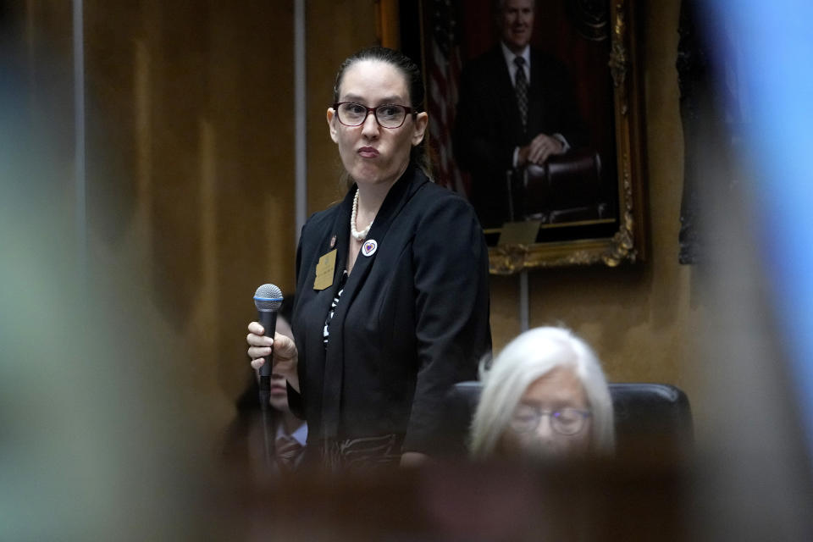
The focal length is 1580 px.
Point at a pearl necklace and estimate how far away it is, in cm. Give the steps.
Location: (352, 223)
Opposite edges: (356, 189), (361, 242)
Span in pixels = √((361 - 356)² + (242 - 189)²) = 53 px
Physical span ≈ 9.4 cm
Depth = focal length × physical span / span in pixels = 1580 × 9.4 / 53 = 280.2 cm
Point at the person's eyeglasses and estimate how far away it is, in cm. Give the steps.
Location: (379, 113)
Opposite edges: (336, 113), (416, 113)
Span in pixels = 416 - 336 = 80 px
Physical span ≈ 13.3 cm
Depth = focal length × physical span / span in pixels = 1580 × 13.3 / 80 = 262.7 cm
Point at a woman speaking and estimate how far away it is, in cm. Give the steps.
Location: (383, 281)
Opposite edges: (373, 464), (393, 51)
Span in pixels = √((393 - 373)² + (464 - 51)²) = 413 px
Physical span ≈ 69.0 cm
Depth = focal length × physical span / span in pixels = 1580 × 69.0 / 413 = 264.0 cm
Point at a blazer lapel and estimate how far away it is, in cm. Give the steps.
Location: (352, 290)
Opposite edges: (324, 437), (408, 168)
Span in pixels = √((408 - 324)² + (437 - 168)²) = 282 px
Physical span ≈ 47.4 cm
Depth = focal length × physical span / span in pixels = 1580 × 47.4 / 282 = 265.6 cm
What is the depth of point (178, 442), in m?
1.216
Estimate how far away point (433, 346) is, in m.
2.524
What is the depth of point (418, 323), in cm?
258.1
